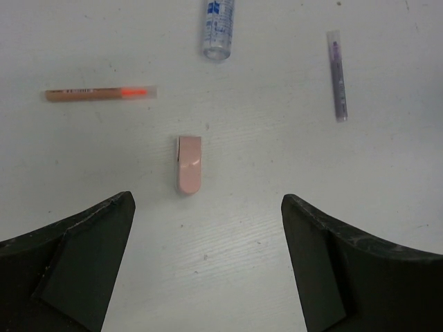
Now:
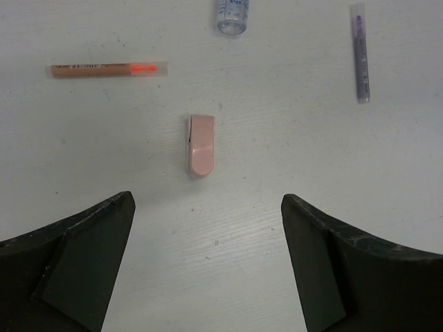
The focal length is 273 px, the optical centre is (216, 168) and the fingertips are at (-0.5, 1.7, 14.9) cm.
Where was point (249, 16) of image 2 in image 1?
[233, 43]
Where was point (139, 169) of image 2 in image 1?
[130, 187]
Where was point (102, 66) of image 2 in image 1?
[94, 91]
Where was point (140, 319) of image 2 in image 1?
out of view
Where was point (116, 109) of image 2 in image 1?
[108, 131]
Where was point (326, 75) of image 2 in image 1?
[306, 96]
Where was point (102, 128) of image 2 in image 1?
[95, 149]
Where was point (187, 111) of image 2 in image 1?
[176, 131]
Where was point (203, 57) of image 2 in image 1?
[190, 80]
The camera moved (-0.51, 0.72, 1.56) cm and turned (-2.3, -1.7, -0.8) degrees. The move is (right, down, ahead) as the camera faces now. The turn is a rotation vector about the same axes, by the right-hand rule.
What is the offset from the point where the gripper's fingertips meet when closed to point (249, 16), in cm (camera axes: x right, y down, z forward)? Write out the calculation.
Same point in image 1: (233, 43)
Lens distortion: small
Corrected for the turn = (233, 43) rotated by (2.3, 1.7, 0.8) degrees = (243, 29)
Shift in y = 29 - 16 = 13 px
Pixels from centre = 29 - 168 = -139 px
Depth = (focal length × move down - pixels from centre × move ahead) / shift = (273 × 0.72 - (-139) × 1.56) / 13 = (196.56 - (-216.84)) / 13 = 413.4 / 13 = 31.8 cm
Right of the camera ≈ 3.9 cm
Down from the camera ≈ -17.9 cm
From the fingertips = (right, down, depth) - fingertips = (3.9, -17.9, 31.8) - (-0.5, 1.7, 14.9) = (4.4, -19.6, 16.9) cm
Between the fingers? no
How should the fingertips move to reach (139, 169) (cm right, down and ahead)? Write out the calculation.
Same point in image 1: (130, 187)
Lens distortion: small
Corrected for the turn = (130, 187) rotated by (2.3, 1.7, 0.8) degrees = (139, 175)
Shift in y = 175 - 169 = 6 px, too small to triangulate
Depth ≈ 28.7 cm
Right of the camera = (x - centre x) × depth / focal length = (139 - 216) × 28.7 / 273 = -8.1 cm
Down from the camera = (y - centre y) × depth / focal length = (169 - 168) × 28.7 / 273 = 0.1 cm
From the fingertips = (right, down, depth) - fingertips = (-8.1, 0.1, 28.7) - (-0.5, 1.7, 14.9) = (-7.6, -1.6, 13.8) cm
Between the fingers? no
